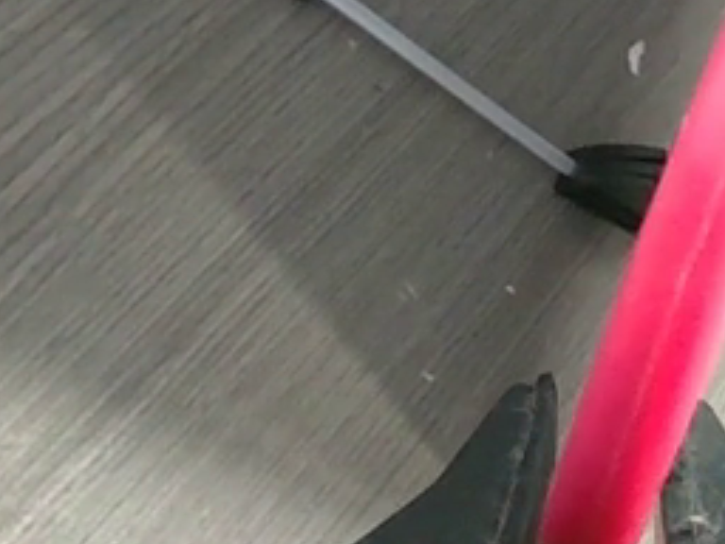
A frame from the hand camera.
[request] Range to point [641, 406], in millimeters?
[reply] approximately 117 millimeters
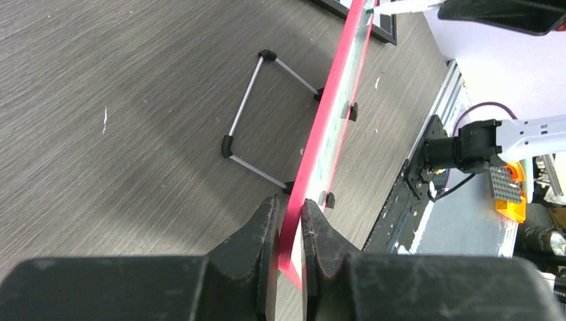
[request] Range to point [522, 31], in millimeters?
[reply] approximately 238 millimeters
